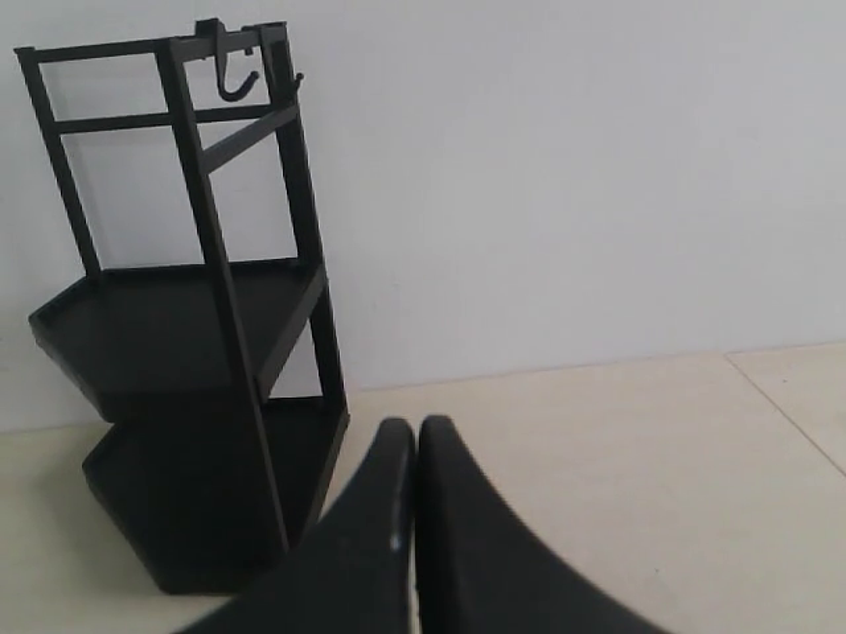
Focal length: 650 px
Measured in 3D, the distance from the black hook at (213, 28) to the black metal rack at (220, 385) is 21.7 cm.
